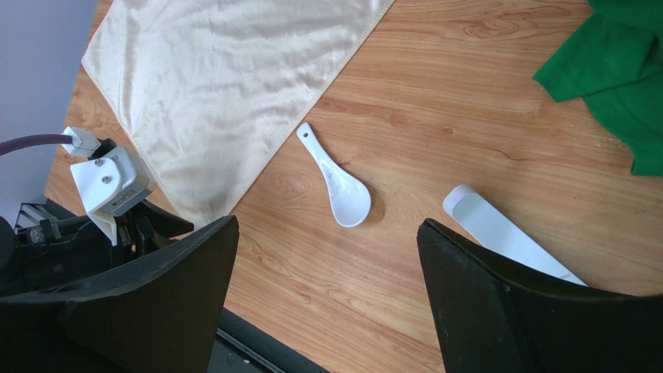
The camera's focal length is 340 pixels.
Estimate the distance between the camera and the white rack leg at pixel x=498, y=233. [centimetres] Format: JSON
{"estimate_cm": 26.2}
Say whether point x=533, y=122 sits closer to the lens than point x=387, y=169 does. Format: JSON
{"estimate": true}
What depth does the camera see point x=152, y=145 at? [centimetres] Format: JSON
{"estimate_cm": 50.3}
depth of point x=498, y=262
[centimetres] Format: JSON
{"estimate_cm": 9.0}
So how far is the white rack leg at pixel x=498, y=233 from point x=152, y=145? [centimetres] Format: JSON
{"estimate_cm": 47.7}
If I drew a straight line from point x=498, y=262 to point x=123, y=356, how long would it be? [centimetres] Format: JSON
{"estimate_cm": 9.3}
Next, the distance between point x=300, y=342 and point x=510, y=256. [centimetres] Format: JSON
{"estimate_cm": 22.5}
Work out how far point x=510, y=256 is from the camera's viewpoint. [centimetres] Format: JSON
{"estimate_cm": 25.6}
